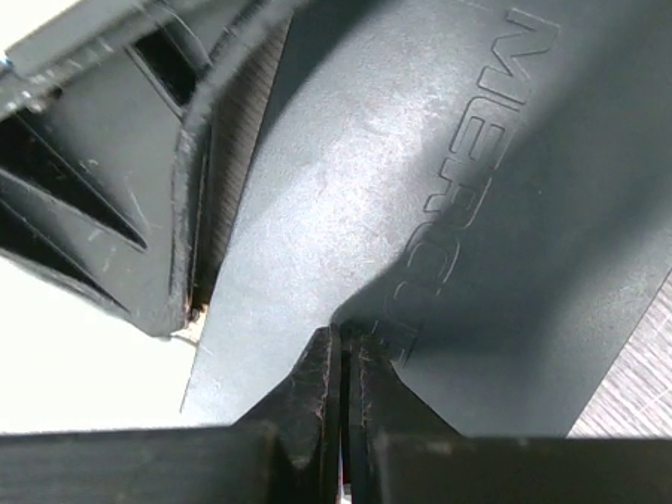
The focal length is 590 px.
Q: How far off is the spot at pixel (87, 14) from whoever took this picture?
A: 8 centimeters
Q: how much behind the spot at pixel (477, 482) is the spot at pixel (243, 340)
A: 13 centimeters
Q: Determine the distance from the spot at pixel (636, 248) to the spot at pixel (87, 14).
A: 12 centimeters
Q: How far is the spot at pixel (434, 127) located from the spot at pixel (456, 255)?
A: 3 centimeters
